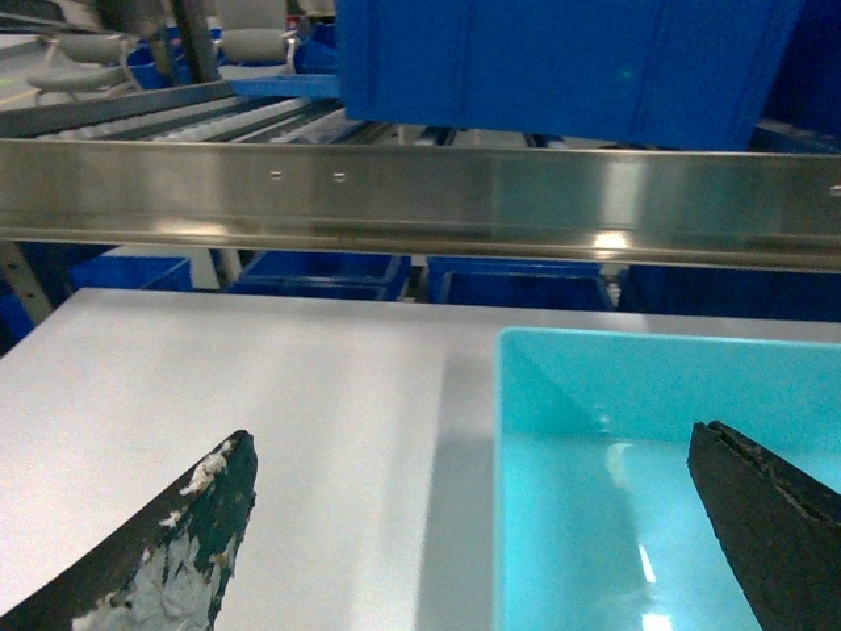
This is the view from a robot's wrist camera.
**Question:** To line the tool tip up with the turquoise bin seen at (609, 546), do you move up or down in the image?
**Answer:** Down

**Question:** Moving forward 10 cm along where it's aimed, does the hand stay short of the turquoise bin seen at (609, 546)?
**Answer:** Yes

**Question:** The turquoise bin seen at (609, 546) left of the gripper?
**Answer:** No

